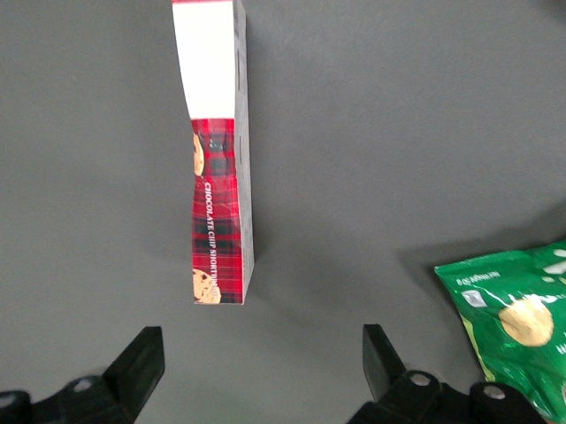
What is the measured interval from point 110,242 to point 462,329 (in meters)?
0.383

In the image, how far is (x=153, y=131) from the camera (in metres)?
0.330

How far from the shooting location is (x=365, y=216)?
0.338m

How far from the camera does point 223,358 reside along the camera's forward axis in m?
0.387

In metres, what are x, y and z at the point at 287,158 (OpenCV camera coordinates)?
(0.002, -0.056, 0.329)

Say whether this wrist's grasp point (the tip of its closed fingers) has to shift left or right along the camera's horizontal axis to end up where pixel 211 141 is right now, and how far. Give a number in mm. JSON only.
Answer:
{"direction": "left", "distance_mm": 41}

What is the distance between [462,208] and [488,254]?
0.185 ft

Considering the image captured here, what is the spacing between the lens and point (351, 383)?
1.262 feet

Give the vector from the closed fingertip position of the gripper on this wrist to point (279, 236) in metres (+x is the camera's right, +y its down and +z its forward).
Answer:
(0.006, -0.033, 0.185)

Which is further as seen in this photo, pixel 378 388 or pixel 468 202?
pixel 468 202

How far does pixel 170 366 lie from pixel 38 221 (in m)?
0.214

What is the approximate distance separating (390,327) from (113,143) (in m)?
0.340

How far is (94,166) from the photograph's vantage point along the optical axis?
1.122 ft

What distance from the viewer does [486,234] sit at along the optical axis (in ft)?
1.095

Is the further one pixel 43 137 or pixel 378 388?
pixel 43 137

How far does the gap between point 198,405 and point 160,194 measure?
25.6cm

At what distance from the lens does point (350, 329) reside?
368 mm

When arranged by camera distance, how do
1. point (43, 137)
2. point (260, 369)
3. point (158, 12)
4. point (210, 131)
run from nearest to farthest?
point (210, 131) < point (158, 12) < point (43, 137) < point (260, 369)

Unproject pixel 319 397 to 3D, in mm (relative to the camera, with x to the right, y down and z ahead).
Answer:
(39, 207, 392)

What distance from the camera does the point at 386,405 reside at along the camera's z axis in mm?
87

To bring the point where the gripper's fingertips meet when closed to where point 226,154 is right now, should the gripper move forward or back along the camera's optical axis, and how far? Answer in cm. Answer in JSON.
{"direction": "forward", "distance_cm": 8.7}

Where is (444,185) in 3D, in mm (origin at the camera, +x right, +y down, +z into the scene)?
(151, -30, 325)

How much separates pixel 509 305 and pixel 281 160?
0.236m

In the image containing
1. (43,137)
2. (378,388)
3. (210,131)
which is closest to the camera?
(378,388)

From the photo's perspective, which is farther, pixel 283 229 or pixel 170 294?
pixel 170 294

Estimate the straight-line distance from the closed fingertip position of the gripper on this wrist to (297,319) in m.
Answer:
0.216

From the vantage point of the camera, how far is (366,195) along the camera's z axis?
0.332 meters
